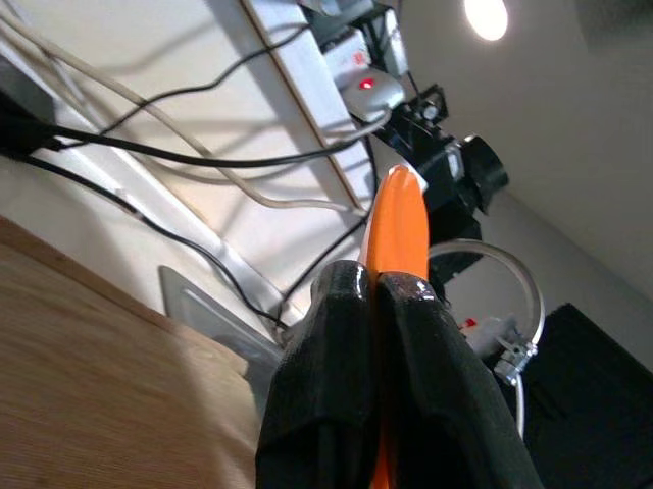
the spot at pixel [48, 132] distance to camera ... 28.6 centimeters
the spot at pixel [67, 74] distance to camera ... 30.3 centimeters
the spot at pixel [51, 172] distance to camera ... 31.3 centimeters
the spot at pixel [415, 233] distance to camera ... 15.3 centimeters
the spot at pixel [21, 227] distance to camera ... 25.2 centimeters
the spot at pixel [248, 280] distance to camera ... 54.7 centimeters
